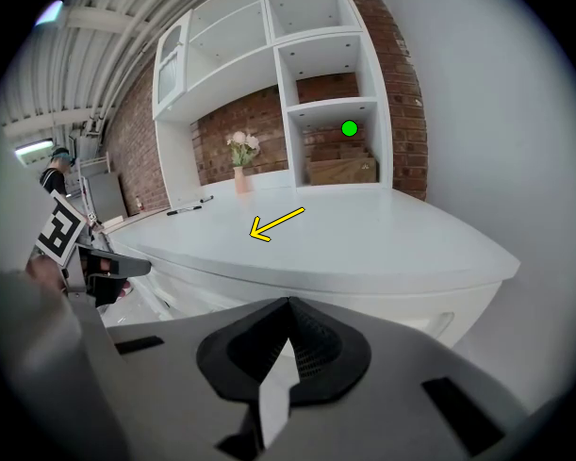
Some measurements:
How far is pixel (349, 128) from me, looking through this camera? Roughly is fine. It's roughly 21 in from the lens.
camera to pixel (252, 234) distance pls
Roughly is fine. 6 in.
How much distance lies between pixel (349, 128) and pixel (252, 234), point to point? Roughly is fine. I get 27 in.
